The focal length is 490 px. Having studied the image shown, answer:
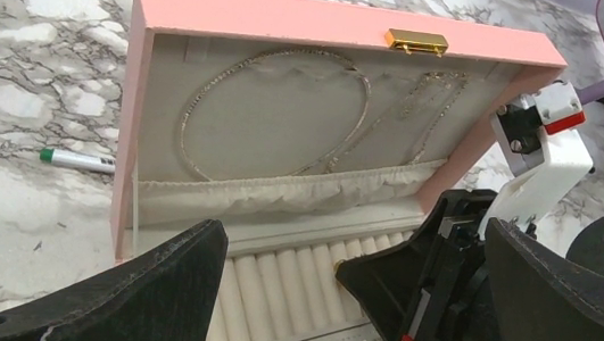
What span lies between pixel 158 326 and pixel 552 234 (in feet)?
1.836

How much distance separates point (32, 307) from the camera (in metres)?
0.092

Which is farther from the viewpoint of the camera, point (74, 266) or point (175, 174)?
point (74, 266)

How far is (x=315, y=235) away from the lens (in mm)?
347

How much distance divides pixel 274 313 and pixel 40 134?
218mm

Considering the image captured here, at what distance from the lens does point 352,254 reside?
0.366 meters

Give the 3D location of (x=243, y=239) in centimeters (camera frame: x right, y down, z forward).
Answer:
(-3.6, 4.4, 32.7)

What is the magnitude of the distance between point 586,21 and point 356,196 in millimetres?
740

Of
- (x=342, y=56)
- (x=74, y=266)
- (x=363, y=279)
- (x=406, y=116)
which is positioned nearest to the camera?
(x=342, y=56)

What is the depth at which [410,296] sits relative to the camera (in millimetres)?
283

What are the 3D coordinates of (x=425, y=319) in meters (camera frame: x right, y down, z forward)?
(0.064, 0.077, 0.246)

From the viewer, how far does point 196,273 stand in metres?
0.129

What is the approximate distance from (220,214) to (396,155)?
4.75 inches

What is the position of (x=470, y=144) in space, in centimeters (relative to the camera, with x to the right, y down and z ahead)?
(12.0, -1.8, 33.7)

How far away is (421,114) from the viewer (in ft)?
0.979

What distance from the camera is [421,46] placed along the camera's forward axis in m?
0.214

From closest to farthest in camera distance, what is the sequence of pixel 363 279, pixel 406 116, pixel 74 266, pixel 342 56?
pixel 342 56 < pixel 406 116 < pixel 363 279 < pixel 74 266

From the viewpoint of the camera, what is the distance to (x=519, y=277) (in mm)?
109

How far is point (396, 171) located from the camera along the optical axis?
1.116ft

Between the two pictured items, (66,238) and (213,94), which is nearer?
(213,94)

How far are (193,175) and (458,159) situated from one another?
0.186m
